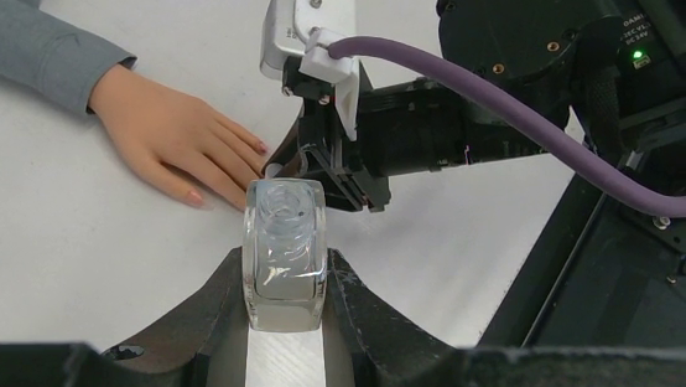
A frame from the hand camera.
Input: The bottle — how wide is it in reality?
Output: 20 mm.
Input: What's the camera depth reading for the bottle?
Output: 119 mm.
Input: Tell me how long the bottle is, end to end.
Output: 41 mm.
